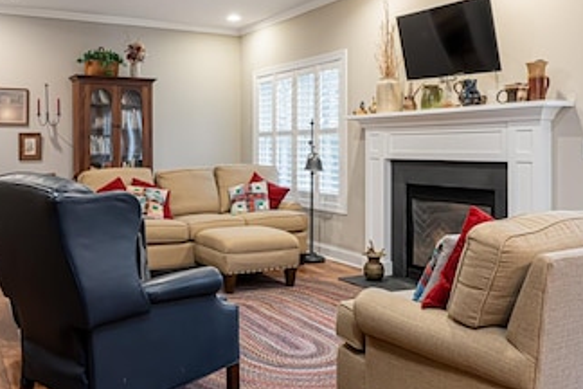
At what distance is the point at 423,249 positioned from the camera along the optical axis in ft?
16.8

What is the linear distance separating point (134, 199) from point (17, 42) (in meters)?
5.20

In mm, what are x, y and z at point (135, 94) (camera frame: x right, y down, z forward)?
(-1855, -1186, 6913)

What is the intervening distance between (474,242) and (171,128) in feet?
19.8

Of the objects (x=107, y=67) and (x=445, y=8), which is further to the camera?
(x=107, y=67)

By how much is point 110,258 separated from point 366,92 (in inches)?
156

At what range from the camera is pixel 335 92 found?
6083 mm

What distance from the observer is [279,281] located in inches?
206

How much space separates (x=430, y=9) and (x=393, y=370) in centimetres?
337

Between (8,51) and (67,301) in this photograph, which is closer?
(67,301)

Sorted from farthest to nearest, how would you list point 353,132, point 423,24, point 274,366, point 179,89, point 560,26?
1. point 179,89
2. point 353,132
3. point 423,24
4. point 560,26
5. point 274,366

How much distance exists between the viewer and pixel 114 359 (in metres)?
2.21

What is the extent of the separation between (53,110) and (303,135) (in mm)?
2886

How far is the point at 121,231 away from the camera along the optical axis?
7.21ft

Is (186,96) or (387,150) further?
(186,96)

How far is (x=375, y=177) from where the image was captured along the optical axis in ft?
17.9

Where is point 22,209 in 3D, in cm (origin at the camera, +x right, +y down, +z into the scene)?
(-100, 6, 214)

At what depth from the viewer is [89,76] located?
6581mm

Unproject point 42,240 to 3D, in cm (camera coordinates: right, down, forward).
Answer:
(-90, 17, 210)

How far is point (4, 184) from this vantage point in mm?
2206

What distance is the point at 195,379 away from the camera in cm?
250

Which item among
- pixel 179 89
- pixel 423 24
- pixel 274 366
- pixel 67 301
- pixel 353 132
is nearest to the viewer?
pixel 67 301

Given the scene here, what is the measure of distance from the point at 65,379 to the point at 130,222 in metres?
0.66
